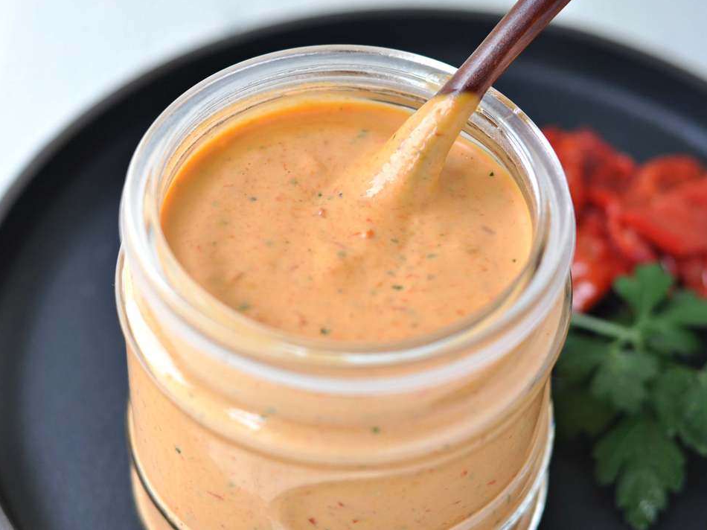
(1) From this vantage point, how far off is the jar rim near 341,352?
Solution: 26.7 centimetres
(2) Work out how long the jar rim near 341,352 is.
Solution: 7.5 centimetres
